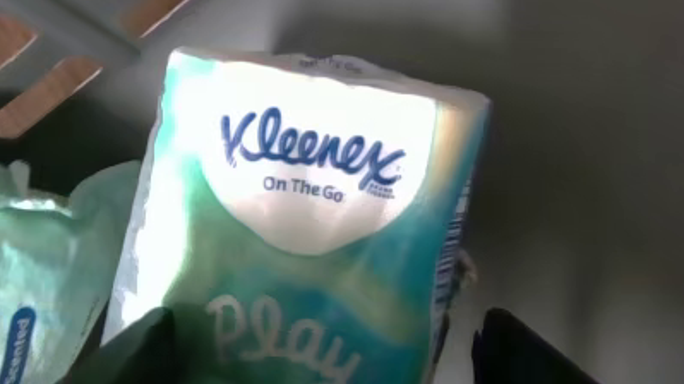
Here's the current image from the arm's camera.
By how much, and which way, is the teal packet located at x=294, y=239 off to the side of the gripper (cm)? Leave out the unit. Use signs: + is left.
0.3
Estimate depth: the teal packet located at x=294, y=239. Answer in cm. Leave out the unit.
7.8
